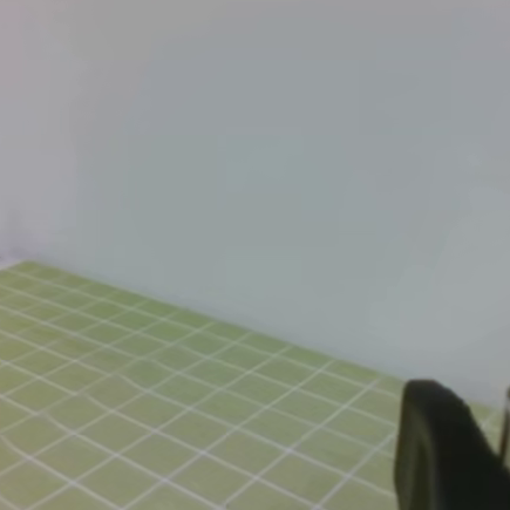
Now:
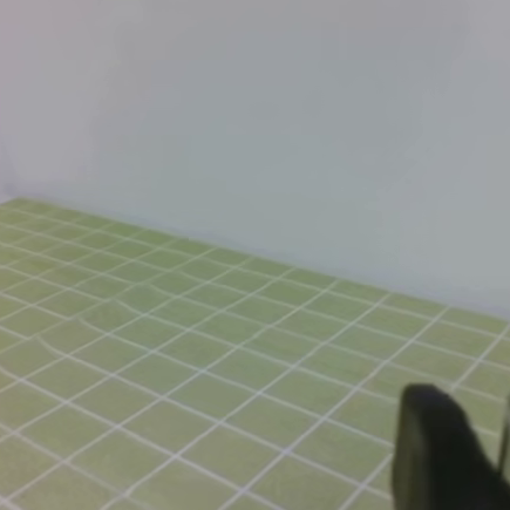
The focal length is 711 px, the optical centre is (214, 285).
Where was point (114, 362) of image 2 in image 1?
[118, 441]
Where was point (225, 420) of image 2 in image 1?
[224, 506]
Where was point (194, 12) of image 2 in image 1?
[201, 104]
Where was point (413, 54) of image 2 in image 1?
[404, 158]
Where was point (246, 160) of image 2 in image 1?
[247, 241]
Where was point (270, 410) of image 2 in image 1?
[266, 497]
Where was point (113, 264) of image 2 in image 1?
[117, 335]
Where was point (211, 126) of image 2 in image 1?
[215, 207]
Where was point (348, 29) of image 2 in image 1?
[345, 131]
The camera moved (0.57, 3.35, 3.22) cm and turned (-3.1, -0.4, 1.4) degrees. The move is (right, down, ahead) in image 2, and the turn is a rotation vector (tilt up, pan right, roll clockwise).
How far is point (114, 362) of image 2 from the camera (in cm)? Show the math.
Same point in image 1: (118, 441)
Lens distortion: small
Corrected for the turn = (118, 441) rotated by (3.1, 0.4, -1.4) degrees = (127, 403)
Shift in y = 403 - 362 = 41 px
Pixels from centre = 403 - 285 = 118 px
Depth = (focal length * move down - pixels from centre * move ahead) / shift = (711 * 3.35 - 118 * 3.22) / 41 = (2381.85 - 379.96) / 41 = 2001.89 / 41 = 48.8 cm
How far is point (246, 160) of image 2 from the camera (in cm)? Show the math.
Same point in image 1: (247, 241)
Lens distortion: small
Corrected for the turn = (247, 241) rotated by (3.1, 0.4, -1.4) degrees = (251, 201)
Shift in y = 201 - 160 = 41 px
Pixels from centre = 201 - 285 = -84 px
Depth = (focal length * move down - pixels from centre * move ahead) / shift = (711 * 3.35 - (-84) * 3.22) / 41 = (2381.85 - (-270.48)) / 41 = 2652.33 / 41 = 64.7 cm
